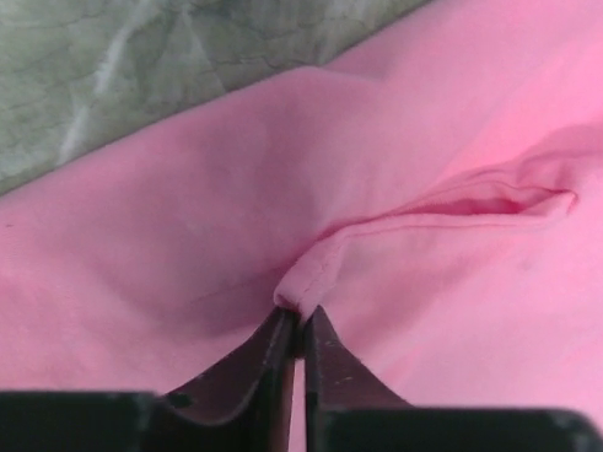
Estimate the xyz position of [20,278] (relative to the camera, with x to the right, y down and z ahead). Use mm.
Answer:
(-70, 13, 121)

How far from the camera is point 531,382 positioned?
22.7 cm

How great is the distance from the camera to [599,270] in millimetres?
207

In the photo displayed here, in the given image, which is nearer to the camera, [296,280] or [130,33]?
[130,33]

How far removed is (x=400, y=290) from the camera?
0.17 meters

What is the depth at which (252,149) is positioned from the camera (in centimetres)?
12.7

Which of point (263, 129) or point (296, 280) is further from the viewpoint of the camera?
point (296, 280)

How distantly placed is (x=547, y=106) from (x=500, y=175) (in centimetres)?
2.6

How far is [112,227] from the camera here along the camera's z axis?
124 millimetres

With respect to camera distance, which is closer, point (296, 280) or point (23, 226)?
point (23, 226)

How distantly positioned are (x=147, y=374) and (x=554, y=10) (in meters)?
0.16

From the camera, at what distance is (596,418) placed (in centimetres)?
26.5

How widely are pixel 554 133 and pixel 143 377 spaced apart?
0.16 metres

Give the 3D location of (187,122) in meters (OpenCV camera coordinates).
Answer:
(-0.028, -0.025, 0.121)

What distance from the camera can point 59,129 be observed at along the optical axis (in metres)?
0.12

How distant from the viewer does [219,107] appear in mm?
122

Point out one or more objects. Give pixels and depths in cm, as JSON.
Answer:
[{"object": "pink cloth", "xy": [443, 143], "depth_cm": 14.3}]

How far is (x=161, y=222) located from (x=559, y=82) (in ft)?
0.42
